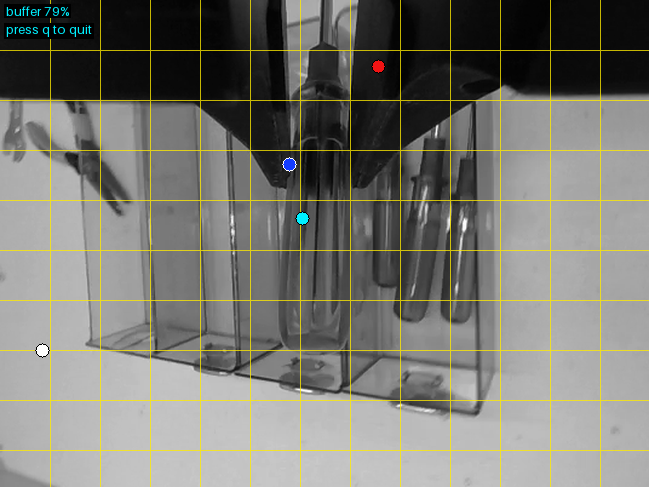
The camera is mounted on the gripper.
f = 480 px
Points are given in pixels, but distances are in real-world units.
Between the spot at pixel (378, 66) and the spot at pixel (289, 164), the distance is 4.4 centimetres.
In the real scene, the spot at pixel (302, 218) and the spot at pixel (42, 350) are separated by 51.6 centimetres, point to point.
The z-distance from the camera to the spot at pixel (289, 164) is 12.9 centimetres.
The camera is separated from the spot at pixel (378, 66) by 9.2 centimetres.
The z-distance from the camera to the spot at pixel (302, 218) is 13.4 centimetres.
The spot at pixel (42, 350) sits 52.2 centimetres from the camera.
